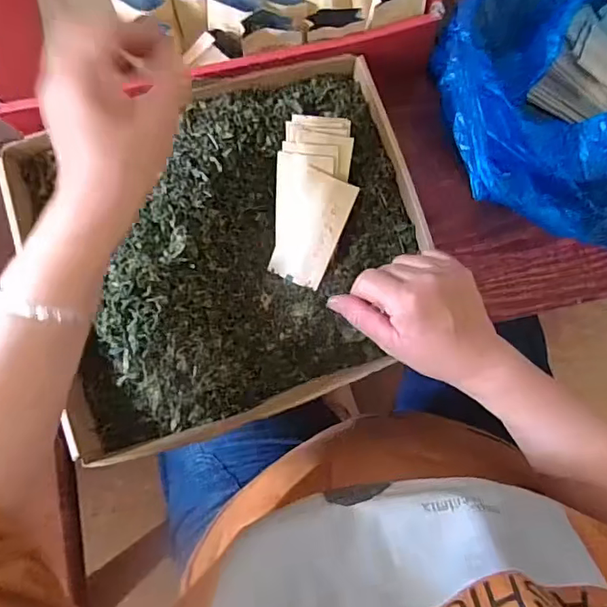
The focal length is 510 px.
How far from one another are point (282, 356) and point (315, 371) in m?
0.036

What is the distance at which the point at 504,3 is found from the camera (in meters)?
0.497

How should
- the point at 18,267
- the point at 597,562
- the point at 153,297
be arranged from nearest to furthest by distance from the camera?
the point at 597,562 < the point at 18,267 < the point at 153,297

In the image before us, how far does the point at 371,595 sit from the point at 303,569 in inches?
1.57

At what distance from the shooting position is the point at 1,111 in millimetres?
446

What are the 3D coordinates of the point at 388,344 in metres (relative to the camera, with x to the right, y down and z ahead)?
(0.067, 0.031, 0.393)

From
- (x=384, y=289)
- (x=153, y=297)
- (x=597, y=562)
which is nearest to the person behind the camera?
(x=597, y=562)

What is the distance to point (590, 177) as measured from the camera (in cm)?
46.6

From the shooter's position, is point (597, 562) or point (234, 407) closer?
point (597, 562)

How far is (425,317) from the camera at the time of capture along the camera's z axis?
1.184 feet

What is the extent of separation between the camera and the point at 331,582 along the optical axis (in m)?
0.284

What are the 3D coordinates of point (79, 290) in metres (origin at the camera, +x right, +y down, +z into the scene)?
(-0.138, -0.009, 0.335)

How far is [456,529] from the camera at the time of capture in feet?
0.958

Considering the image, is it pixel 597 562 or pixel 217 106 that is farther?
pixel 217 106

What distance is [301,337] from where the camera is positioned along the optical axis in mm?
492

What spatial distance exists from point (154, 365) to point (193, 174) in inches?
6.54

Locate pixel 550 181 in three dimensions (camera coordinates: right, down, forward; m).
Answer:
(0.234, -0.115, 0.455)

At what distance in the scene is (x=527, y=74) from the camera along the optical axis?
476mm

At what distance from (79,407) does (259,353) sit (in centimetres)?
15.0

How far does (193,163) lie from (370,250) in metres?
0.174

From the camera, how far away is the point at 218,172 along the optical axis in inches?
18.04

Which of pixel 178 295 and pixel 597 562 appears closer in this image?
pixel 597 562

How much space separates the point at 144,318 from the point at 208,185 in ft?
0.412
